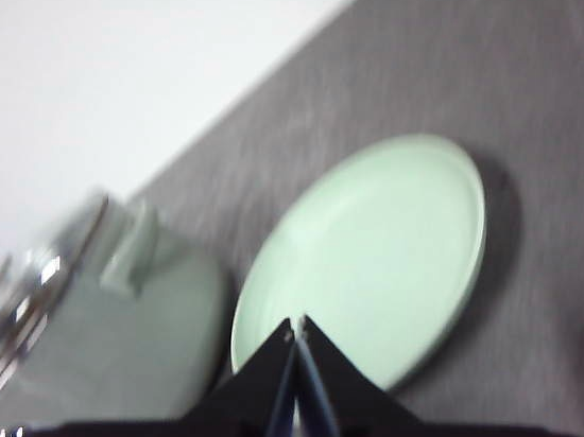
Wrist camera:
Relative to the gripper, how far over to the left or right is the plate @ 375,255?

5.2 centimeters to the right to line up with the plate @ 375,255.

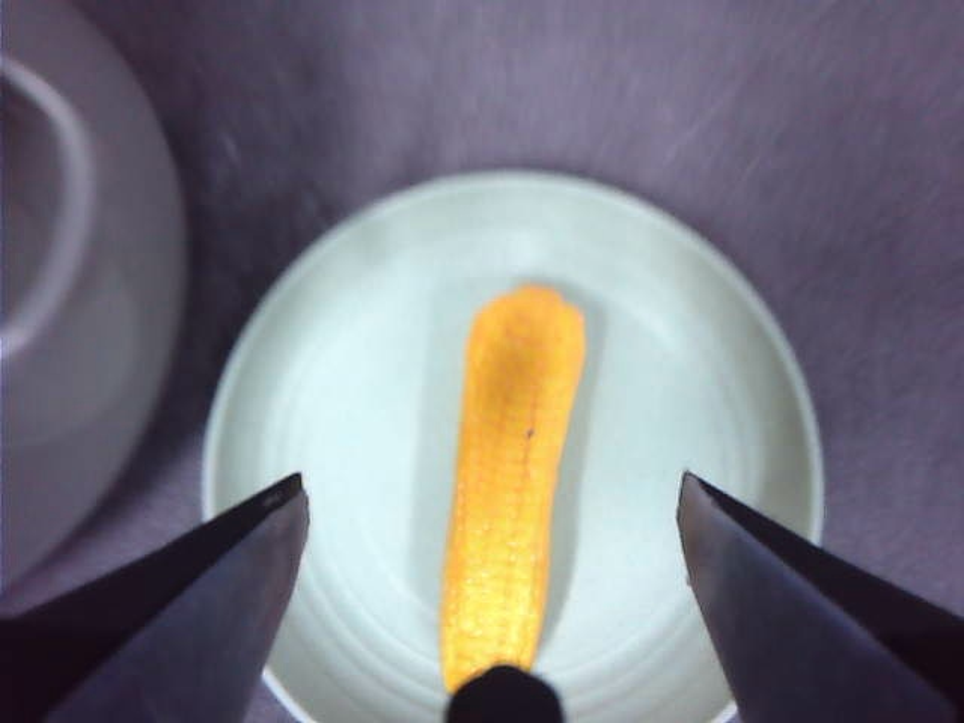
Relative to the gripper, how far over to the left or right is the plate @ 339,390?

5.7 centimeters to the left to line up with the plate @ 339,390.

